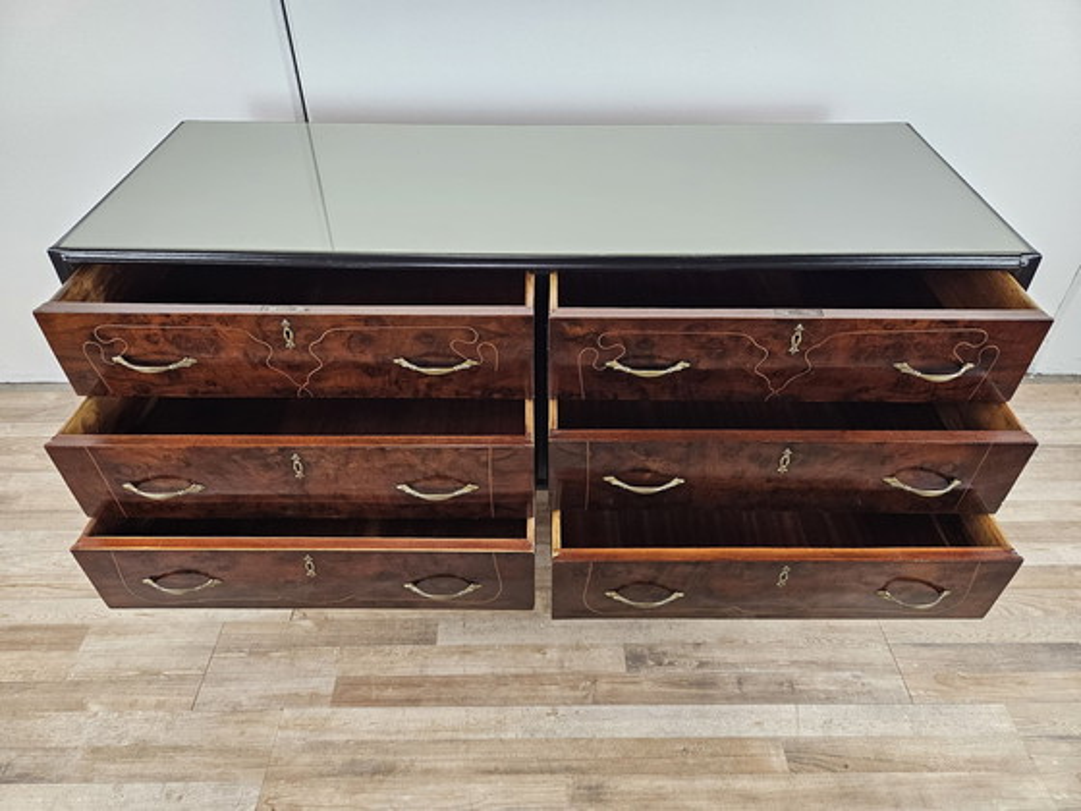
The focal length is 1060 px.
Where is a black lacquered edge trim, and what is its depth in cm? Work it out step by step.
Location: (535, 261)
Edges: (49, 253), (1037, 261)
Size in pixels = √((1037 - 49)² + (261 - 253)²) = 988 px
Physical size ≈ 149.3 cm
Distance from the camera = focal length × physical size / size in pixels = 1060 × 149.3 / 988 = 160.2 cm
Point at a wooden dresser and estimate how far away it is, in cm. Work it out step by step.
Location: (554, 363)
Edges: (53, 348), (1018, 379)
Size in pixels = √((1018 - 53)² + (379 - 348)²) = 965 px
Physical size ≈ 158.8 cm
Distance from the camera = focal length × physical size / size in pixels = 1060 × 158.8 / 965 = 174.4 cm
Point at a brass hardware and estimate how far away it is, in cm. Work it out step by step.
Location: (153, 369)
Edges: (110, 360), (197, 362)
Size in pixels = √((197 - 110)² + (362 - 360)²) = 87 px
Physical size ≈ 13.3 cm
Distance from the camera = focal length × physical size / size in pixels = 1060 × 13.3 / 87 = 162.0 cm
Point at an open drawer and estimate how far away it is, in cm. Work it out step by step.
Location: (790, 335)
Edges: (551, 335), (1049, 327)
Size in pixels = √((1049 - 551)² + (335 - 327)²) = 498 px
Physical size ≈ 76.2 cm
Distance from the camera = focal length × physical size / size in pixels = 1060 × 76.2 / 498 = 162.2 cm
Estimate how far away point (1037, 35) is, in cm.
197.7
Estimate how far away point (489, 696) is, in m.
1.88
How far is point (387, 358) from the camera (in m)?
1.62
